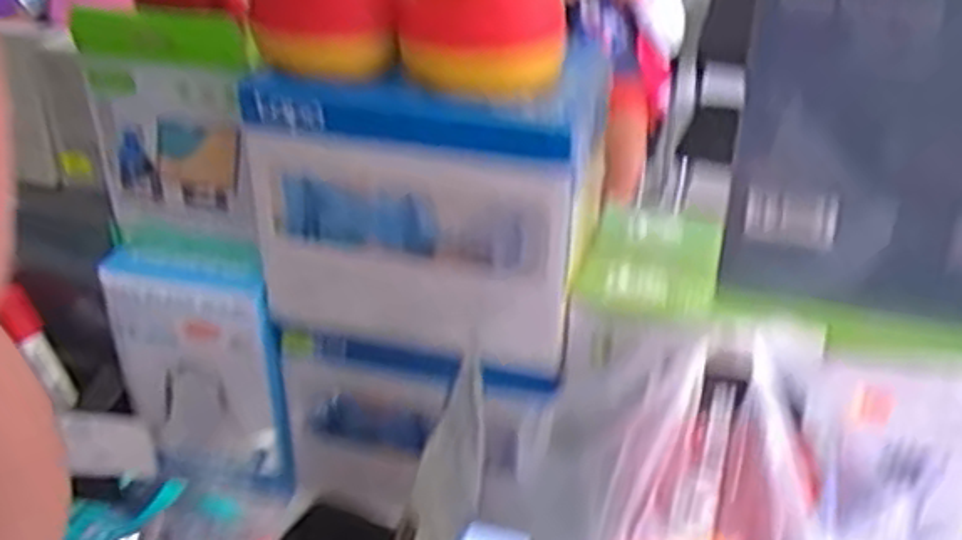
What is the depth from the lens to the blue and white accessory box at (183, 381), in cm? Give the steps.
Edges: (167, 231), (230, 482)
Actual size parallel to the image plane ≈ 17.0 cm
Size in pixels = √((230 - 167)² + (482 - 231)²) = 259 px
Focal length ≈ 930 px
Depth = focal length × actual size / size in pixels = 930 × 17.0 / 259 = 61.0 cm
